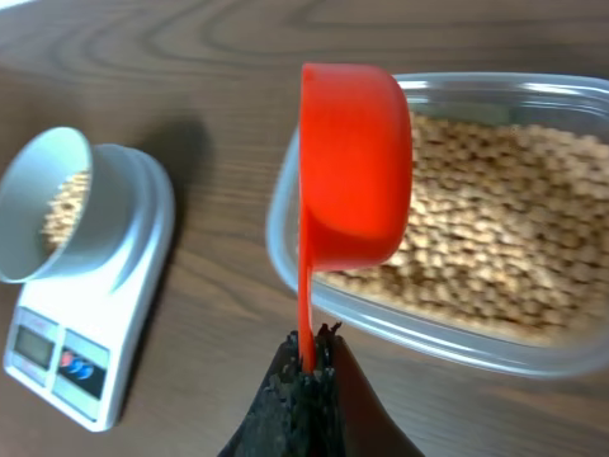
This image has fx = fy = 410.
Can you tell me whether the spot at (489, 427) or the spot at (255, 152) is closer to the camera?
the spot at (489, 427)
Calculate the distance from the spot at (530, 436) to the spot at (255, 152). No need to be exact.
0.25 metres
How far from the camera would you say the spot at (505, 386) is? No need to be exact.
0.21 metres
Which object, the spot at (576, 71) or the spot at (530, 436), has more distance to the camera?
the spot at (576, 71)
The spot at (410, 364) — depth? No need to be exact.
0.23 metres
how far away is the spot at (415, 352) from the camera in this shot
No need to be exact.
0.23 metres
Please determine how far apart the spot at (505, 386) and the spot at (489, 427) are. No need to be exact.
0.02 metres
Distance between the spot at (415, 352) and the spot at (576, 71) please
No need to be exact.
0.18 metres
